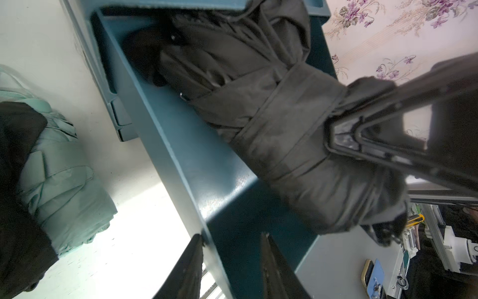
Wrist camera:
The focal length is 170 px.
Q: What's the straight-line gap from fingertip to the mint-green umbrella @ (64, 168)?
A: 198 mm
